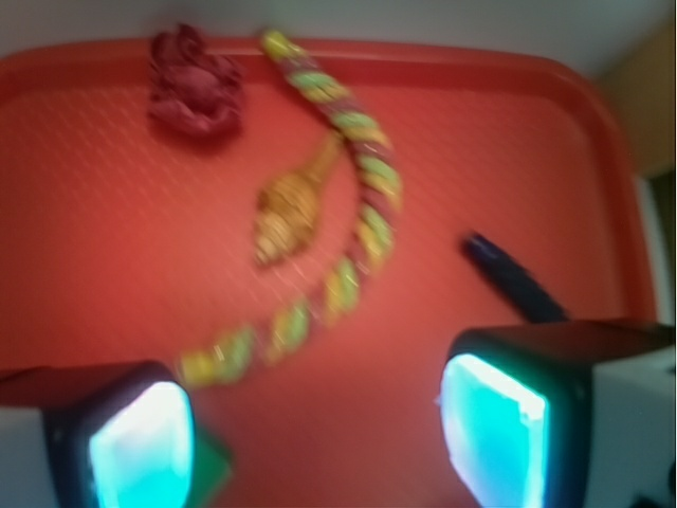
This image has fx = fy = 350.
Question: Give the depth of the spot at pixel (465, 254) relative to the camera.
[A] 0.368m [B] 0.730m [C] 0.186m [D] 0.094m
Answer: C

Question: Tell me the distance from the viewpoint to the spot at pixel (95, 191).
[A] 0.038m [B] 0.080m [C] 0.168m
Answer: C

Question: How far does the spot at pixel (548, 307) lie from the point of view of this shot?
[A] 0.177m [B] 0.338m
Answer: A

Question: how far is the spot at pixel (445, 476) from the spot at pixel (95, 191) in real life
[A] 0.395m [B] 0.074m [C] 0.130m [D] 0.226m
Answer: D

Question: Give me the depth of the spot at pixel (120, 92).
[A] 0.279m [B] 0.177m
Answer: B

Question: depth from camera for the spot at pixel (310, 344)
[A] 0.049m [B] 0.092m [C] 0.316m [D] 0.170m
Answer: D

